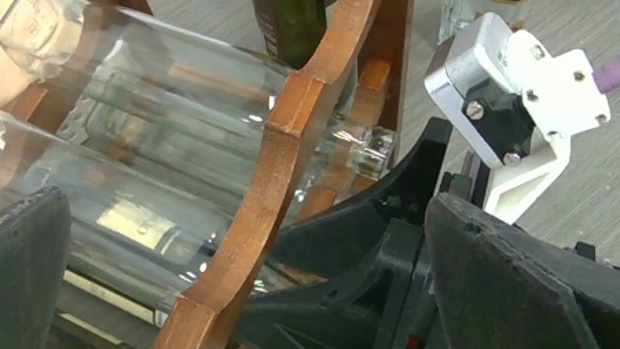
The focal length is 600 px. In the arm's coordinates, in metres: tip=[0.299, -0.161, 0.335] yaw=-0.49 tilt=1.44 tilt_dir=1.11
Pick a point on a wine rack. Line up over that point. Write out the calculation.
Wine rack: at (286, 122)
Going straight down, the gripper lands at: (294, 317)
Offset right in the image: about 0.006 m
Offset up in the image: about 0.057 m
Image right, in the arm's axes = (cos(yaw), sin(yaw)) = (cos(-0.49), sin(-0.49)) = (0.882, -0.471)
Image up, in the arm's axes = (-sin(yaw), cos(yaw)) = (0.471, 0.882)
Move = offset right * image right + offset up * image up = 0.006 * (0.882, -0.471) + 0.057 * (0.471, 0.882) = (0.032, 0.047) m
Target = tip + move = (0.299, -0.161) + (0.032, 0.047) = (0.331, -0.114) m
Distance to move = sqrt(0.032^2 + 0.047^2) = 0.057 m
Lined up before moving (within 0.02 m)? 0.057 >= 0.02, so no
